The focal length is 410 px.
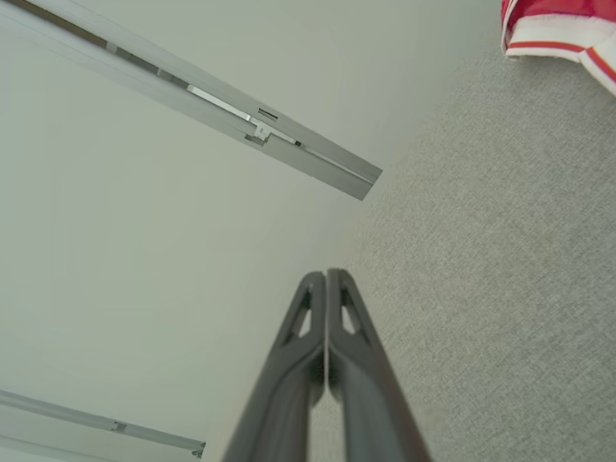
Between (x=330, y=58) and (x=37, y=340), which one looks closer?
(x=330, y=58)

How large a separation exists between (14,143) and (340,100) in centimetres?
58.7

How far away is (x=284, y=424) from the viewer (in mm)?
64

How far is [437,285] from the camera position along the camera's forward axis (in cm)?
27.0

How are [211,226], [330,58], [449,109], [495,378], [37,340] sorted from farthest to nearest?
1. [37,340]
2. [211,226]
3. [330,58]
4. [449,109]
5. [495,378]

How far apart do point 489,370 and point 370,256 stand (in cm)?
18.0

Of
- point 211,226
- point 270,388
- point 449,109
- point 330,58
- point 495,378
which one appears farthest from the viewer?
point 211,226

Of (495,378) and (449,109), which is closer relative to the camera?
(495,378)

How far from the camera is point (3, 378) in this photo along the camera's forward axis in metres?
1.078

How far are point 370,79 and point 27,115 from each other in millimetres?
591

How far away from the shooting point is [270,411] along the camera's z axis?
65 mm

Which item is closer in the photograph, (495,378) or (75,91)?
(495,378)

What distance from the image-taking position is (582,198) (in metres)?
0.199

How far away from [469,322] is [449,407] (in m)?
0.048

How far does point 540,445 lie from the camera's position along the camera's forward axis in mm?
170

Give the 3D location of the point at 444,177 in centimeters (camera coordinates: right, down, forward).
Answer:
(10.6, -4.1, 32.0)

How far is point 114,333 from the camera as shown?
100.1cm

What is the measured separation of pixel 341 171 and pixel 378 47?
8.73 inches

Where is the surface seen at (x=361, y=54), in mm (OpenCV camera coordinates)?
(87, -283, 668)

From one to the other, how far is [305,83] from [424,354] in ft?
1.803

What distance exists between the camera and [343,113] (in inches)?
28.43

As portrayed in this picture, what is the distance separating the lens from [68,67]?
669 millimetres

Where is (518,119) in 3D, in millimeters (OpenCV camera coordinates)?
(138, -73, 269)
